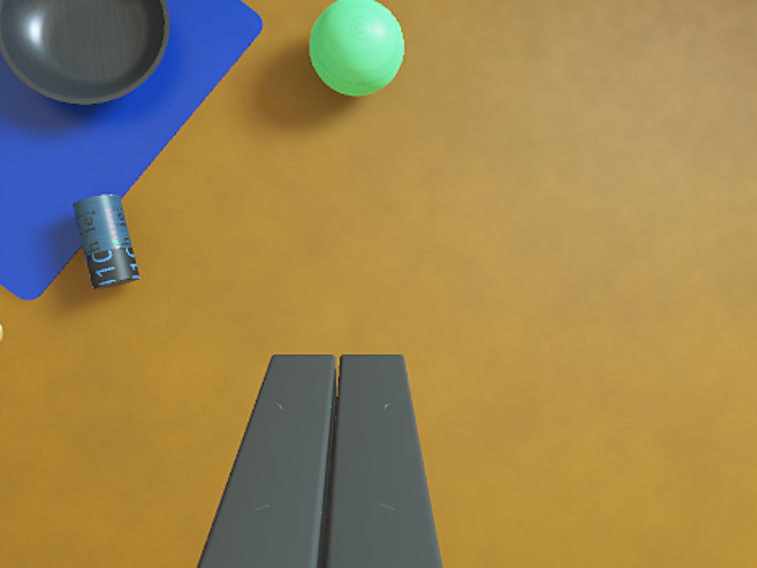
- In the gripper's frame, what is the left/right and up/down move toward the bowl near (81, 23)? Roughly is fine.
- 0.17 m left, then 0.04 m up
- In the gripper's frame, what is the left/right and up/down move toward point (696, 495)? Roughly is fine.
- 0.22 m right, then 0.25 m down
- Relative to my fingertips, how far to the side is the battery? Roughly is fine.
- 0.14 m left
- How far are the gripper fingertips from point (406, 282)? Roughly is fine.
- 0.32 m
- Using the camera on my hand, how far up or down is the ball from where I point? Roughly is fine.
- 0.03 m up
